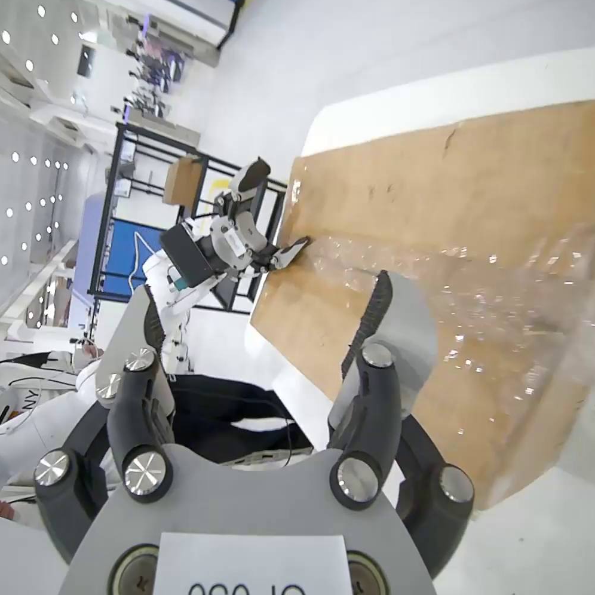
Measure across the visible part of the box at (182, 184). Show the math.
Real size: about 23.5 cm
Endpoints: (179, 204), (188, 155)
Apparent size = sqrt((188 - 179)^2 + (204 - 155)^2) = 50 px
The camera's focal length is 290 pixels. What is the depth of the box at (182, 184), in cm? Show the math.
Depth = focal length * real size / apparent size = 290 * 23.5 / 50 = 136.3 cm
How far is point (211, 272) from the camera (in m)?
0.313
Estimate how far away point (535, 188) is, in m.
0.143
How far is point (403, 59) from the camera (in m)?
1.173
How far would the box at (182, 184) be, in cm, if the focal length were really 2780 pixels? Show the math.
Depth = focal length * real size / apparent size = 2780 * 23.5 / 50 = 1306.6 cm
